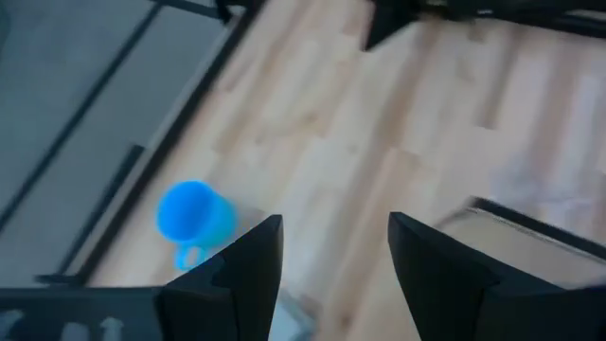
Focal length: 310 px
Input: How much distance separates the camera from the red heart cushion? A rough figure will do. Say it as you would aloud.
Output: No red heart cushion in this image
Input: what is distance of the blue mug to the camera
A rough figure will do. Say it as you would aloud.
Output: Four hundred eighty-four millimetres
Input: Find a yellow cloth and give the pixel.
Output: Not in the image
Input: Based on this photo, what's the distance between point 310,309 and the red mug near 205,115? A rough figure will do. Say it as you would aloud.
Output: Can't see any red mug
